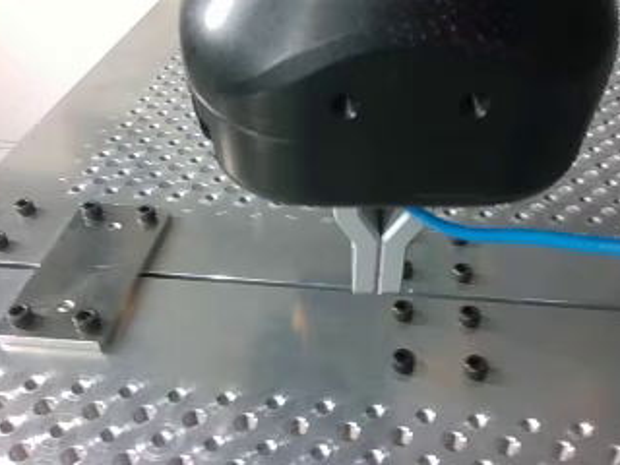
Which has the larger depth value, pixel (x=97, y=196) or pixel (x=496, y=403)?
Pixel (x=97, y=196).

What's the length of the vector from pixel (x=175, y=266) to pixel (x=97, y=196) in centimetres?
8.5 cm.

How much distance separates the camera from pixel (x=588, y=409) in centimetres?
23.0 cm.

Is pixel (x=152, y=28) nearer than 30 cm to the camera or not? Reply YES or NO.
NO.

